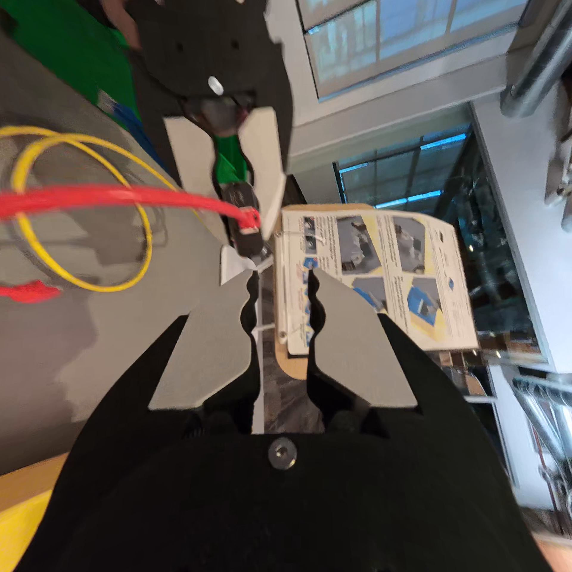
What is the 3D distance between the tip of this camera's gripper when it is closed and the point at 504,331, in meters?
4.695

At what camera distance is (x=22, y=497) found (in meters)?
0.140

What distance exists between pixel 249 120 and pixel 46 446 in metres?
0.325

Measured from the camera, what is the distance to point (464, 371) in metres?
3.831

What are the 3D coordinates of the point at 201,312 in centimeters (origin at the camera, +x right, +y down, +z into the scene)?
(-3.4, 1.1, 9.6)

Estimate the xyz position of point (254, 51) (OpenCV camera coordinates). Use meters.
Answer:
(-0.018, -0.136, 0.139)

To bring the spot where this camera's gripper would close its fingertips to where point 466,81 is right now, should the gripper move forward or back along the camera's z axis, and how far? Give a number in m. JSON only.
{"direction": "forward", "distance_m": 2.505}

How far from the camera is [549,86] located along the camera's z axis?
86.96 inches

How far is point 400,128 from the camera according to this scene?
3.097 meters

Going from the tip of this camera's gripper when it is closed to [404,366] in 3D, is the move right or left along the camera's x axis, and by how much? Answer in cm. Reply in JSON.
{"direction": "right", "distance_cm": 3.7}

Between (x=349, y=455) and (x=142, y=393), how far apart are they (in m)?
0.055

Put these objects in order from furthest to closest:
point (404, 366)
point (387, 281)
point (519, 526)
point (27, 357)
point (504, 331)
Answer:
point (504, 331) → point (387, 281) → point (27, 357) → point (404, 366) → point (519, 526)

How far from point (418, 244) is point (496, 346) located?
15.419ft

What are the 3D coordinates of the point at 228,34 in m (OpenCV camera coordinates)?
(-0.032, -0.140, 0.133)

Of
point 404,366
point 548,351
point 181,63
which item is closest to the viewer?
point 404,366

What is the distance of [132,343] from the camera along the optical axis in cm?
30.7

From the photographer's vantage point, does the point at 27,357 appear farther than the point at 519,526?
Yes

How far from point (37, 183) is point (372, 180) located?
17.055 ft

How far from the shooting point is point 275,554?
0.125 ft

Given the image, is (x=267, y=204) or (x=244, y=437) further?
(x=267, y=204)

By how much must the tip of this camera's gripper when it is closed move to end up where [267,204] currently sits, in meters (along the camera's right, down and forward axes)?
(-0.013, -0.057, 0.042)

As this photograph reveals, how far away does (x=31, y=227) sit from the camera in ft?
0.746

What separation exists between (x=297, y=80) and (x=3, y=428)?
3.557 metres

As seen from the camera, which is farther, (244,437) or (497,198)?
(497,198)

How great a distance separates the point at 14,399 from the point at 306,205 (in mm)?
482

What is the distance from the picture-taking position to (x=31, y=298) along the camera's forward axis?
0.210 m

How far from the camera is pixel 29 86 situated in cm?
24.0
